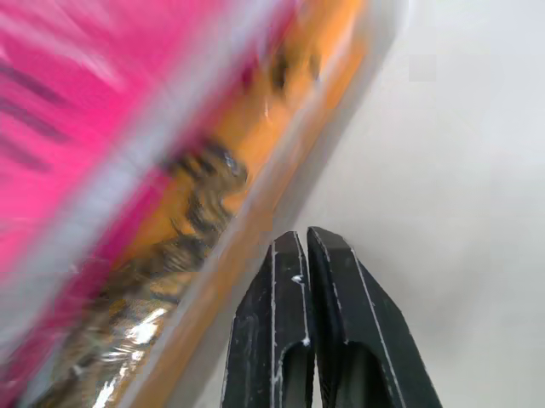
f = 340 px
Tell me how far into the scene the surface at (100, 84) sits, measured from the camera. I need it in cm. 7.4 cm
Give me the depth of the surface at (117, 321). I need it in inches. 3.5 in
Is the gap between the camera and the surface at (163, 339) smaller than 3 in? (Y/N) N
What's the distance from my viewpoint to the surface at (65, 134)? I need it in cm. 7.3 cm
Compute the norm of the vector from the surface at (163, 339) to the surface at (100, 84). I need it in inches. 2.6 in
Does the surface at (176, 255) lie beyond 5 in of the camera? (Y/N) N
